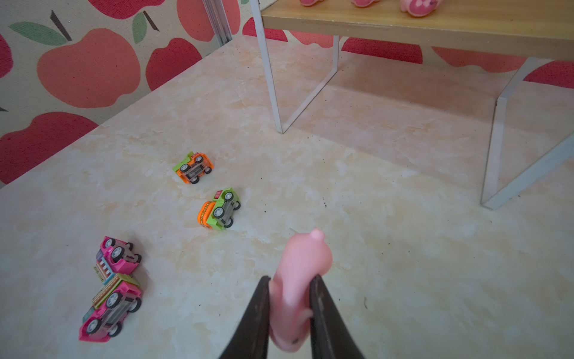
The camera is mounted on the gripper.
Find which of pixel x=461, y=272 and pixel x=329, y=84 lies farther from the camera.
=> pixel x=329, y=84
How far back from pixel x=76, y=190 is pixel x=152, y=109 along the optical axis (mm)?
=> 116
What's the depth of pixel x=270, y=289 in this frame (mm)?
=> 84
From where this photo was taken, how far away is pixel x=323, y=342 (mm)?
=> 63
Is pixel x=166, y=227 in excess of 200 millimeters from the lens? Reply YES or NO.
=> YES
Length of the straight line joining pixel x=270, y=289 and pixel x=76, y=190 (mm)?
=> 430
